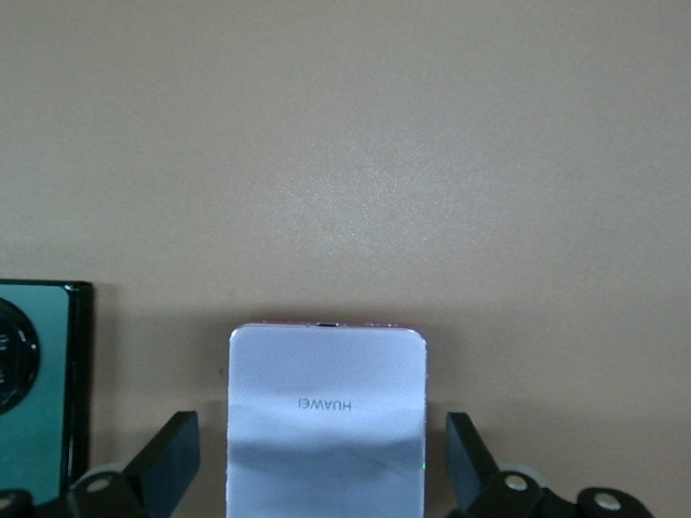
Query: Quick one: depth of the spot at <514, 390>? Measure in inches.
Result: 6.7in
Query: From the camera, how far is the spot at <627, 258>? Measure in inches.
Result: 6.8in
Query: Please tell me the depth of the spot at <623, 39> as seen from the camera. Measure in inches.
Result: 6.8in
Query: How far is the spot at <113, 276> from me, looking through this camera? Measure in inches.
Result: 6.7in
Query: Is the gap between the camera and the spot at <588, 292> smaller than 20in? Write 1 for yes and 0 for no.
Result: 1
